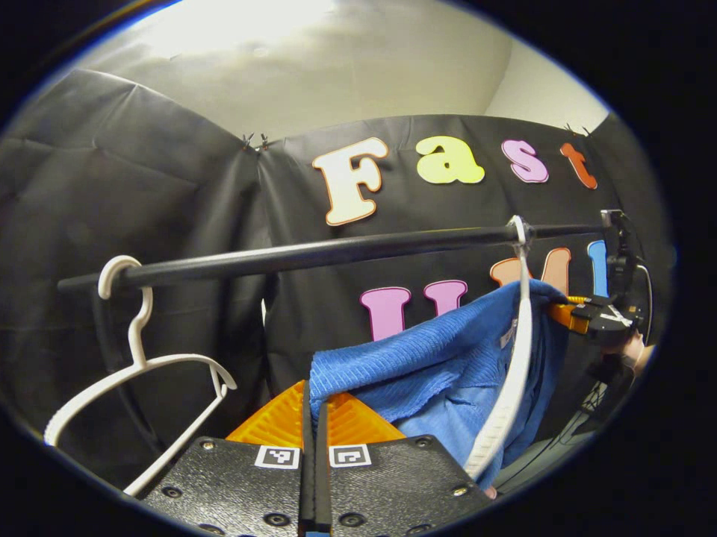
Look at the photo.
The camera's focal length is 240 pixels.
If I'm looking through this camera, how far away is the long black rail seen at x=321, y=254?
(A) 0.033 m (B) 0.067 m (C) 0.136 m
C
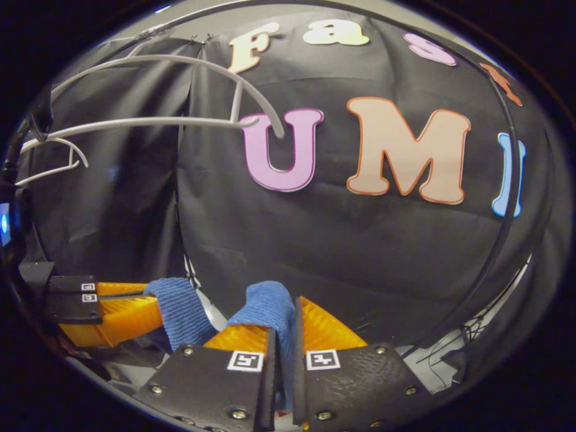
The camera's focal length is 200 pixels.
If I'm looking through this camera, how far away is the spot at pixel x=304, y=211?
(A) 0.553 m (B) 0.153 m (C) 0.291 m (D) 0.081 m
A
